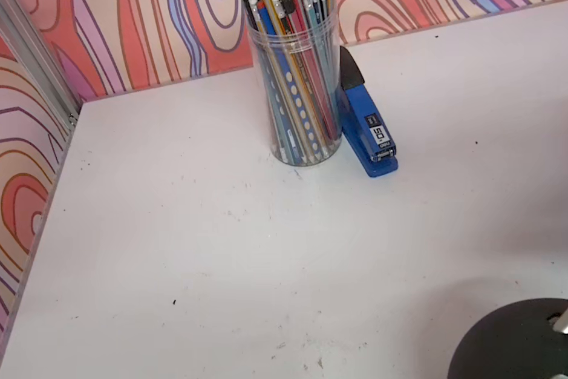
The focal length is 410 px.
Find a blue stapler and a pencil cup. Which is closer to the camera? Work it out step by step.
Blue stapler: at (366, 131), depth ≈ 42.2 cm
Pencil cup: at (297, 60), depth ≈ 36.4 cm
Compare the depths: 36.4 < 42.2
Closer to the camera: pencil cup
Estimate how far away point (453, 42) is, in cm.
53.6
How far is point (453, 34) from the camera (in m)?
0.55
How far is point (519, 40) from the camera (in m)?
0.52
